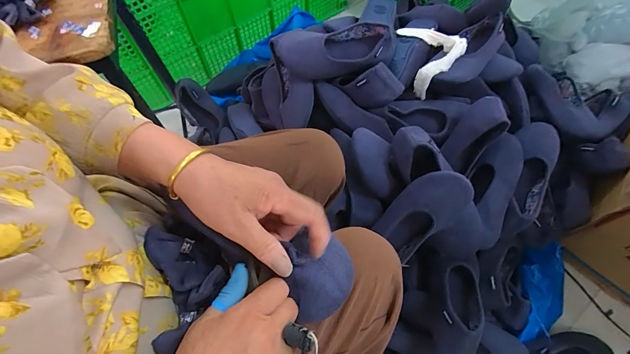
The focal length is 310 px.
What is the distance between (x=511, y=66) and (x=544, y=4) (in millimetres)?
735

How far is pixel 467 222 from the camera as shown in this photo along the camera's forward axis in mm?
570

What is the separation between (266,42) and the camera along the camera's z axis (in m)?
1.115

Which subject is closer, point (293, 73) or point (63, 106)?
point (63, 106)

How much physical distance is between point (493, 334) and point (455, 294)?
0.337 ft

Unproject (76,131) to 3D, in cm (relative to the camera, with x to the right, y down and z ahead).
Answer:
(-19.6, -3.8, 25.4)

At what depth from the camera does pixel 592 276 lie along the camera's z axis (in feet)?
2.531

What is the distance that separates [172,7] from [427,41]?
2.265 feet

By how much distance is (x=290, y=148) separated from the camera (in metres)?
0.424

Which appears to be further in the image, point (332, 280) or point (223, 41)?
point (223, 41)

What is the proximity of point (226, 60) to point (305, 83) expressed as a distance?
599 millimetres

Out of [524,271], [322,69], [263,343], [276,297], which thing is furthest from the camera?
[524,271]

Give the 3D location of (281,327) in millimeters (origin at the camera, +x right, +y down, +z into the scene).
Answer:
(-27, 122, 251)

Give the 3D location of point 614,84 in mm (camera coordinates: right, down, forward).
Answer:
(871, -269, 900)

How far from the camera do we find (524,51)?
3.035 feet

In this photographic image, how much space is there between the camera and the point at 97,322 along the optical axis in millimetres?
209

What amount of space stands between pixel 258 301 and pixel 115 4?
67.7 cm

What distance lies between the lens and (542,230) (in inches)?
27.00

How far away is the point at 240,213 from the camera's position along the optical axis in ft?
0.838

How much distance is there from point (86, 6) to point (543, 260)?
1052mm

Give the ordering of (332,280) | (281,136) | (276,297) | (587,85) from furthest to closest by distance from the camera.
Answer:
(587,85), (281,136), (332,280), (276,297)

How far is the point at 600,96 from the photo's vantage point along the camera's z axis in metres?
0.850

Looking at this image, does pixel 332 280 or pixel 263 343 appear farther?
pixel 332 280
